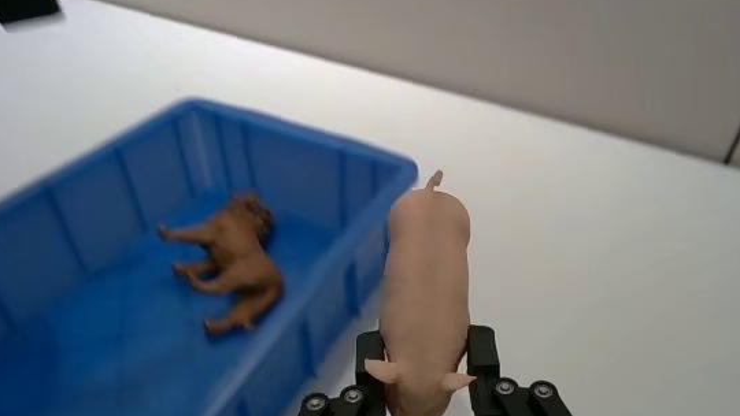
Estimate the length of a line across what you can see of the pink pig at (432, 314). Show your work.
Actual span ≈ 2.7 cm
Edges: (380, 316), (468, 314)
Span in the image = √((468 − 380)² + (316 − 314)²) = 88 px
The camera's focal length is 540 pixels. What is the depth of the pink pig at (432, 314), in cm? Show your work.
Distance from the camera = focal length × actual span ÷ span in the image = 540 × 2.7 ÷ 88 = 16.6 cm
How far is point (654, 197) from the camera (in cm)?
43.2
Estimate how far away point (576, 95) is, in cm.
51.1
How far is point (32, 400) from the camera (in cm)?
26.5
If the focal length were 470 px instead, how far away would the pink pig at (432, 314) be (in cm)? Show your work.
Distance from the camera = focal length × actual span ÷ span in the image = 470 × 2.7 ÷ 88 = 14.4 cm
